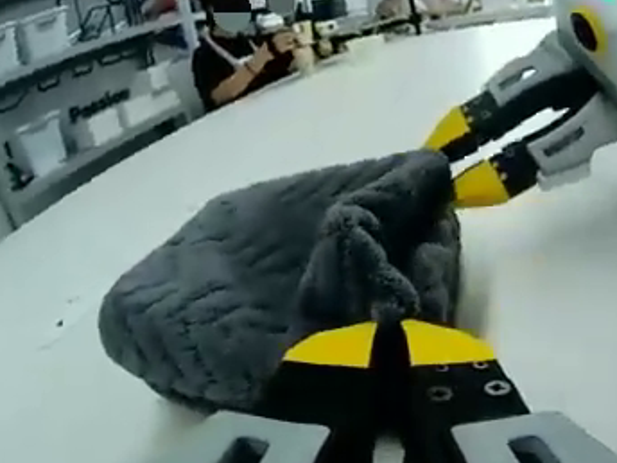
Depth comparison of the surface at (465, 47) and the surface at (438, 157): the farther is the surface at (465, 47).
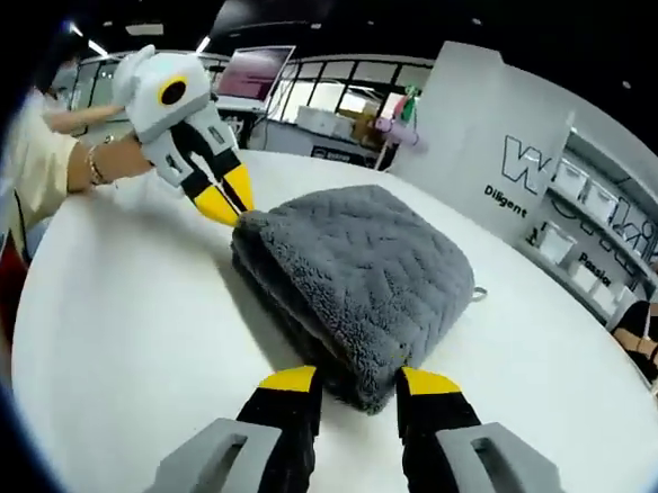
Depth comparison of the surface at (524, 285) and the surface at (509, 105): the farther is the surface at (509, 105).
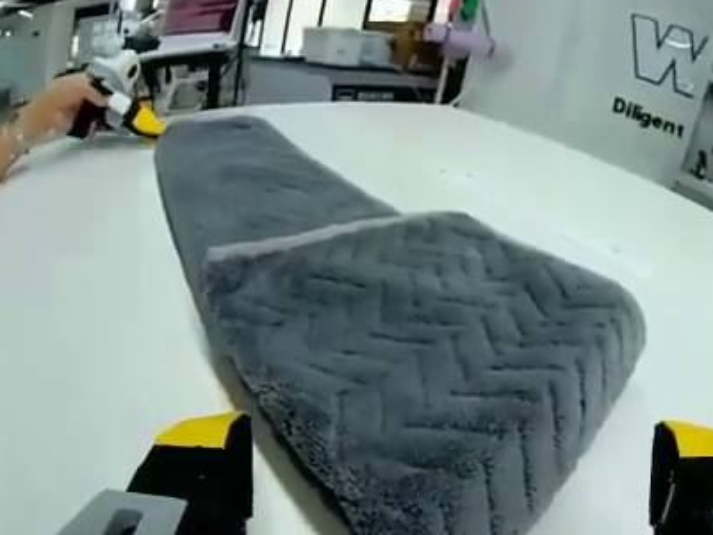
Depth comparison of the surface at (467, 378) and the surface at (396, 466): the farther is the surface at (467, 378).
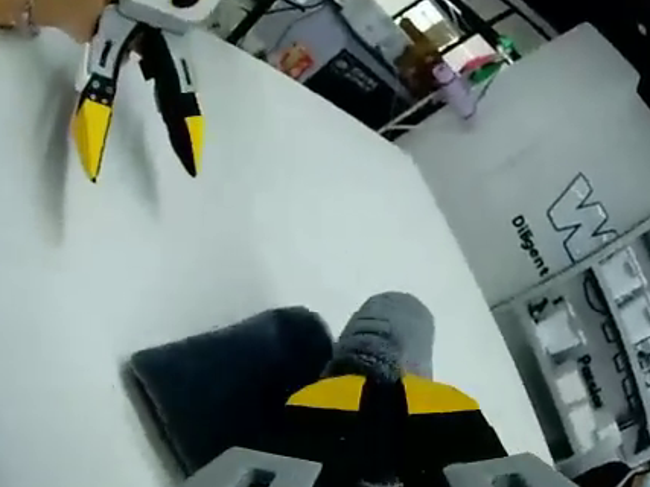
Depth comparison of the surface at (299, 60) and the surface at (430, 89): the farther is the surface at (430, 89).
